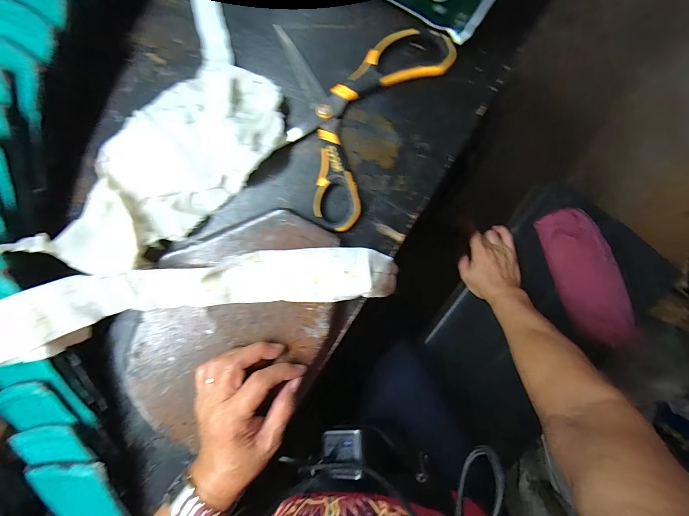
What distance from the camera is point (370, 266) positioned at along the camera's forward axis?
276 millimetres

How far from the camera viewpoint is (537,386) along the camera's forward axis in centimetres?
34.1

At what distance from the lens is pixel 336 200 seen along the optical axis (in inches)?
11.20

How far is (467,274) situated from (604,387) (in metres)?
0.237

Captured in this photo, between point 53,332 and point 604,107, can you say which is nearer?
point 53,332

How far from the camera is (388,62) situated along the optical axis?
0.263 m

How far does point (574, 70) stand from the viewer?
39.94 inches

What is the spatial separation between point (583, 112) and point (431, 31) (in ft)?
3.830

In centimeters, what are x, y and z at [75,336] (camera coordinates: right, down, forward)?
(-26.6, 7.8, 28.9)

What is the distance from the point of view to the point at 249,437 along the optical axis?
0.836 feet

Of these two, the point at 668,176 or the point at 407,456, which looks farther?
the point at 668,176

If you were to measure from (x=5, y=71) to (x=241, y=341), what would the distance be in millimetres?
291

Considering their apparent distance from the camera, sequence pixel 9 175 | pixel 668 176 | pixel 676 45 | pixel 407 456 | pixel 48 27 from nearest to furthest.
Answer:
pixel 48 27
pixel 9 175
pixel 407 456
pixel 668 176
pixel 676 45

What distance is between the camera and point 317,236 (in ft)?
0.895

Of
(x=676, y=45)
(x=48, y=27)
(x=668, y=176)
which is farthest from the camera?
(x=676, y=45)

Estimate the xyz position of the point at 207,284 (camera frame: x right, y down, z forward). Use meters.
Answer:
(-0.129, 0.025, 0.276)

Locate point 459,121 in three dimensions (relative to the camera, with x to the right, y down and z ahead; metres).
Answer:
(0.107, -0.127, 0.273)

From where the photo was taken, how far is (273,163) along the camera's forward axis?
0.282 metres

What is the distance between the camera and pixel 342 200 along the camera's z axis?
28.6 centimetres

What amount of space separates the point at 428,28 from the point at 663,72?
4.337ft

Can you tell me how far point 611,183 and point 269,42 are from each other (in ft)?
4.057

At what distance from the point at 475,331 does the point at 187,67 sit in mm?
535

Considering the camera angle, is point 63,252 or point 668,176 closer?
point 63,252
